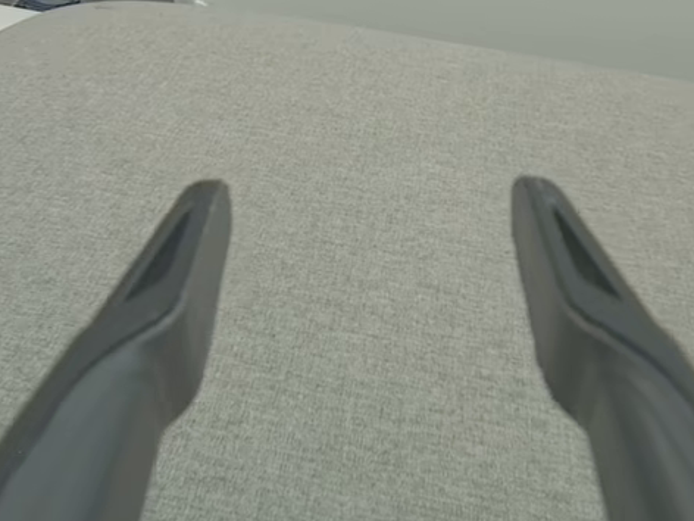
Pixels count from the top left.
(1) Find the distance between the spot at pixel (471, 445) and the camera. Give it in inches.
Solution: 9.5 inches
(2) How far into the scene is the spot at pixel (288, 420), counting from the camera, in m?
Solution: 0.245 metres
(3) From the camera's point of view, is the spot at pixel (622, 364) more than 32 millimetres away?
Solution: Yep
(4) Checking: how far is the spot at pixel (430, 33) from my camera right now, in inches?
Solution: 29.1 inches
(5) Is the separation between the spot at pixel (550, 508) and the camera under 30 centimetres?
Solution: Yep
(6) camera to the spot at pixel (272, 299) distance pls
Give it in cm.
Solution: 28.0 centimetres
